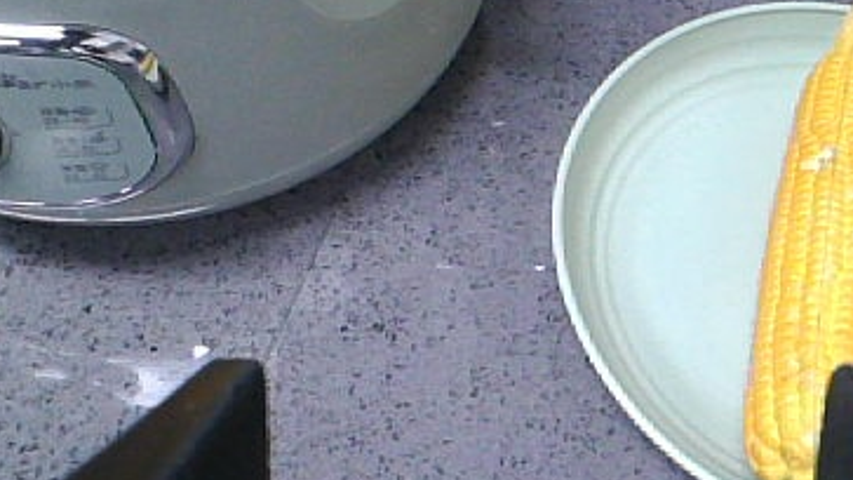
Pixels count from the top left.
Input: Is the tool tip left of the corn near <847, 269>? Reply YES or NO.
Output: YES.
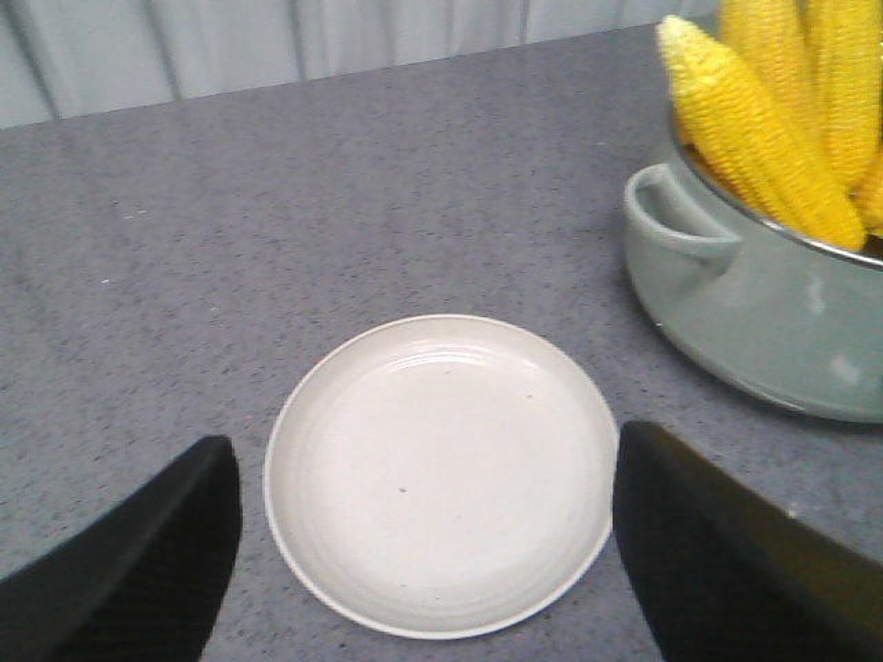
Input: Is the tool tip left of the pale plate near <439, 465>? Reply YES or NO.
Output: YES.
